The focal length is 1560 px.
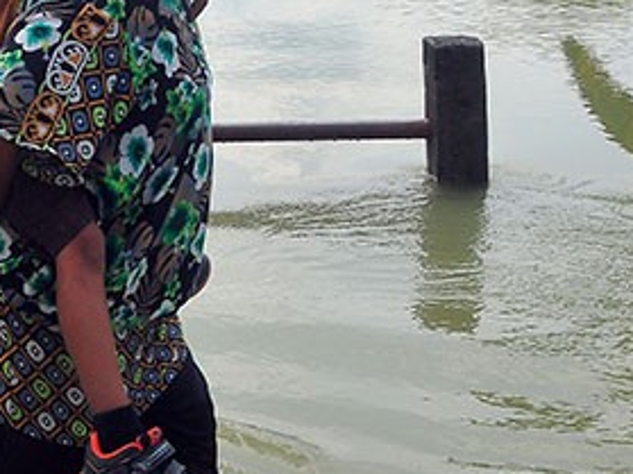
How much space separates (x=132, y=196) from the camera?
255 cm

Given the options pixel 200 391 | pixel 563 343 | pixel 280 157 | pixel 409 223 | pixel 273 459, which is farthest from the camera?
pixel 280 157

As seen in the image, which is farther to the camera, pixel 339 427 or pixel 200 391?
pixel 339 427

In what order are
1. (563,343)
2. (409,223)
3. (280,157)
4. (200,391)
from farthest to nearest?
(280,157), (409,223), (563,343), (200,391)

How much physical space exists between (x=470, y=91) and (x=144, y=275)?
3.40 m

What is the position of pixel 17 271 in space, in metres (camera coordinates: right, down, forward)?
(-0.50, 0.06, 2.59)

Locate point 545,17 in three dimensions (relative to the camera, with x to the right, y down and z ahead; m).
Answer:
(1.44, -1.40, 10.13)

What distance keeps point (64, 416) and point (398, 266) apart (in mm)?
2627

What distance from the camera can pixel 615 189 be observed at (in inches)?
241

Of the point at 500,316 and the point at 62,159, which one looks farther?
the point at 500,316

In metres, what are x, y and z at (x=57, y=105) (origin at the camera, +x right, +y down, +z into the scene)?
(-0.39, -0.20, 2.35)

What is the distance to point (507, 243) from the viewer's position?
17.9 ft

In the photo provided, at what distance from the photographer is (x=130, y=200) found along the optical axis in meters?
2.56

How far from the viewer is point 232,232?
567 centimetres

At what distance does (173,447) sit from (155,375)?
15cm

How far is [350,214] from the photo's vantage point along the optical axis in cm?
585

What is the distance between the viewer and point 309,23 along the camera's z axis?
10.3 metres

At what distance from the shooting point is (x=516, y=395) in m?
4.10

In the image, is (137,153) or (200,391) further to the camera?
(200,391)

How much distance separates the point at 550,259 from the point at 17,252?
9.71 feet

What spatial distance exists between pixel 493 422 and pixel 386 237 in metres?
1.69

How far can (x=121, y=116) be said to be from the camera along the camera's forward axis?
2439mm

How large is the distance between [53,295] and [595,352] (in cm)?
217
